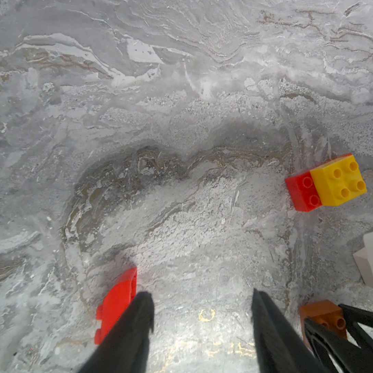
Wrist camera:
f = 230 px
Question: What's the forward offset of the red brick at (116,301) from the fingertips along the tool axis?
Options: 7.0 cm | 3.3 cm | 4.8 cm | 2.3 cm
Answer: 4.8 cm

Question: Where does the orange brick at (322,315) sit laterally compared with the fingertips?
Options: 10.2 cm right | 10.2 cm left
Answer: 10.2 cm right

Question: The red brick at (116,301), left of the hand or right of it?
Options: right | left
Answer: left

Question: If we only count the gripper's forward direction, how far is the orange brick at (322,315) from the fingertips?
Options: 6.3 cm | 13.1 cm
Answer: 6.3 cm

